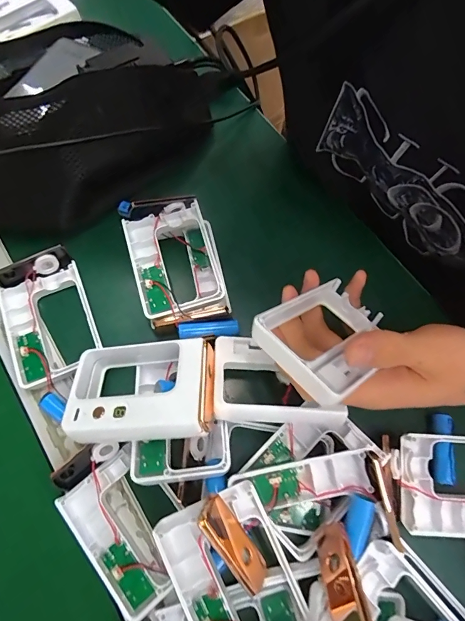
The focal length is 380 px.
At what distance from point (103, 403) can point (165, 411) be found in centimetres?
4.5

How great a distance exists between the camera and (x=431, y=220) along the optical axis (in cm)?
29.2

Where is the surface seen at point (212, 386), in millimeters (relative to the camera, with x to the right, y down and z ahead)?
(-14, 53, 263)

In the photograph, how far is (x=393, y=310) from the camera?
0.336 metres

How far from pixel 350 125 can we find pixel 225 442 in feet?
0.853

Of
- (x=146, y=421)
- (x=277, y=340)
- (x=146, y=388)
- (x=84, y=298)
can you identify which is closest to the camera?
(x=277, y=340)

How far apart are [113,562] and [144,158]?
0.330 meters

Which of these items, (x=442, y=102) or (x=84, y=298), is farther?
(x=84, y=298)

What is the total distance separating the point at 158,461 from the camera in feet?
0.844

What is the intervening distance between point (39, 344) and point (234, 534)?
0.681ft

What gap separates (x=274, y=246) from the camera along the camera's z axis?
37.0 cm

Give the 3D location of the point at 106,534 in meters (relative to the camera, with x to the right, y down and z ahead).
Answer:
(-0.087, 0.155, 0.260)

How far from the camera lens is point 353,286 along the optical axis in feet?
0.894

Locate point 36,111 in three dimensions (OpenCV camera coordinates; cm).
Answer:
(-16.9, -17.1, 32.2)

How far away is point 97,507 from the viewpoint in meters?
0.267

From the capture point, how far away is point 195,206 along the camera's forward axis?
1.083 ft

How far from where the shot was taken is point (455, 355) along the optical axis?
21.7 centimetres

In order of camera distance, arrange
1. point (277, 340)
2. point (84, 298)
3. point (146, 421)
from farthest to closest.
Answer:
point (84, 298)
point (146, 421)
point (277, 340)

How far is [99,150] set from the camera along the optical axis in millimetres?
322

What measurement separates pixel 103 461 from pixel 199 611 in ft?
0.378

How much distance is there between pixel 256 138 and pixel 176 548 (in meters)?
0.379

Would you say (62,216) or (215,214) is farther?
(215,214)
